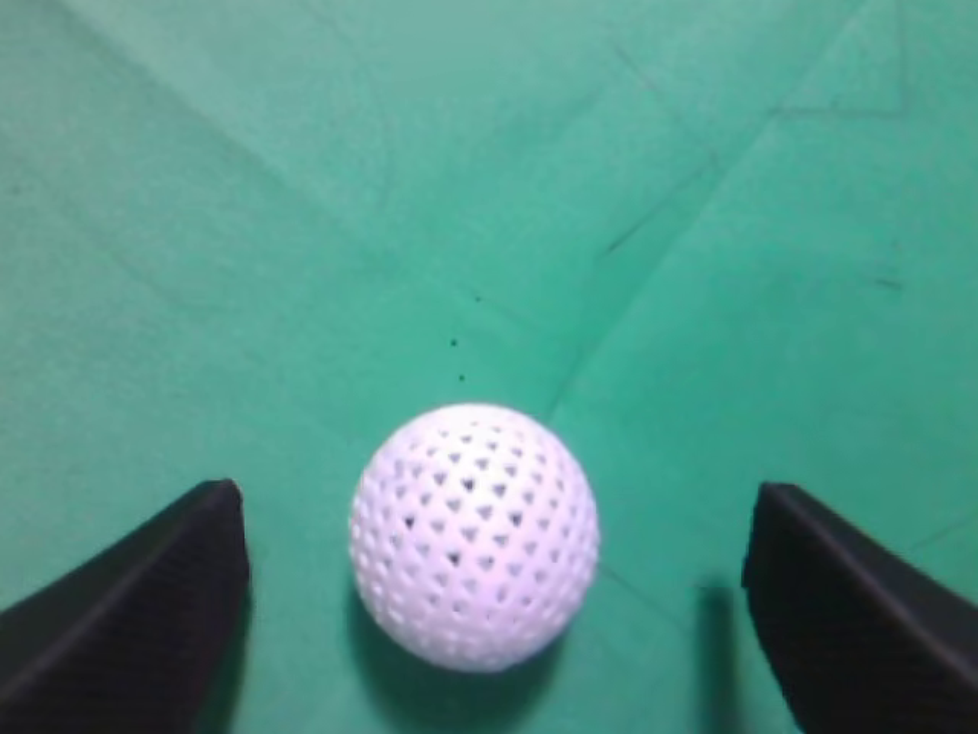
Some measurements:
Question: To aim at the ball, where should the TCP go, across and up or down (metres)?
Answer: 0.004 m to the left; 0.009 m up

